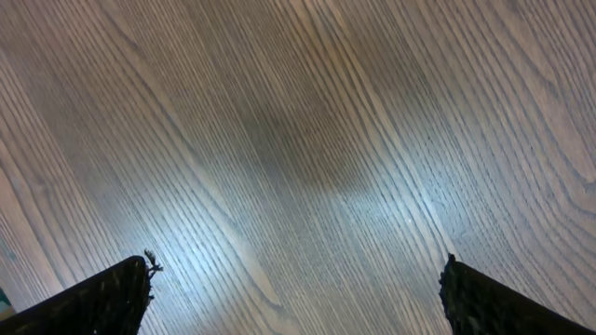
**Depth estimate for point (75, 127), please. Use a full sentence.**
Seen from the camera, point (75, 127) lies at a depth of 28.5 cm.

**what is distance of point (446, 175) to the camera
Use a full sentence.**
The camera is separated from point (446, 175) by 25.3 cm.

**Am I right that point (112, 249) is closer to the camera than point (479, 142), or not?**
no

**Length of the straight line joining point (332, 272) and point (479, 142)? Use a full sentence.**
In the real scene, point (332, 272) and point (479, 142) are separated by 16.7 cm, point to point.

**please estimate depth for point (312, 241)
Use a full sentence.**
The distance between the lens and point (312, 241) is 27.3 cm.

